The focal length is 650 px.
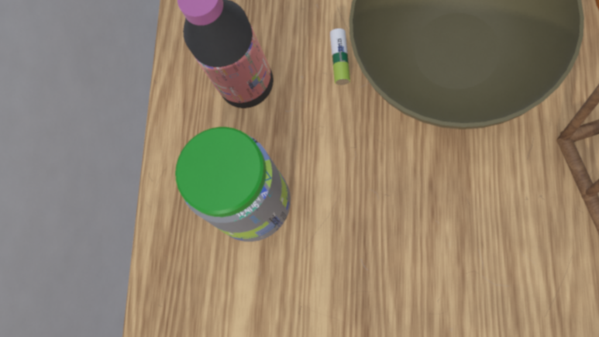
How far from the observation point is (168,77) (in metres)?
0.61

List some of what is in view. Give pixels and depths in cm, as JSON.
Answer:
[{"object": "bottle", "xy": [225, 44], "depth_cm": 48.4}, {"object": "battery", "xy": [339, 56], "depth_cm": 57.8}, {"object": "bowl", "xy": [466, 40], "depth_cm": 57.6}, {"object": "jar", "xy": [232, 183], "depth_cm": 45.6}]

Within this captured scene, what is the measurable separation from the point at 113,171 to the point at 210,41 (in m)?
0.60

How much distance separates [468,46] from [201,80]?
24.7 centimetres

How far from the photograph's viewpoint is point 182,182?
0.46 m

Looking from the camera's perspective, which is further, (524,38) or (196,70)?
(196,70)

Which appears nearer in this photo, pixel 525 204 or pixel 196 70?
pixel 525 204

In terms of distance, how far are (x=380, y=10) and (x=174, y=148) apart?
0.22 metres

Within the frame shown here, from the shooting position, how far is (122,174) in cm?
105.6

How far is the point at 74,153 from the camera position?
0.90 metres

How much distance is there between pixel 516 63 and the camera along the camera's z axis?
0.56 meters

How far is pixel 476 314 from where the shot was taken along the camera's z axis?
51.7 cm

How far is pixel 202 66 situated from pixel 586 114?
0.963 feet

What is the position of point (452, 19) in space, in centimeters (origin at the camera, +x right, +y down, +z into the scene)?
(13.9, -13.4, 58.3)

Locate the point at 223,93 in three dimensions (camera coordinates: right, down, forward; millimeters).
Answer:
(-67, -66, 567)

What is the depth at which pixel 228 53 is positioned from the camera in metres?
0.49

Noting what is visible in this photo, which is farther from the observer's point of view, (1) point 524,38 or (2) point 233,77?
(1) point 524,38

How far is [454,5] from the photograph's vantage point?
0.58 meters
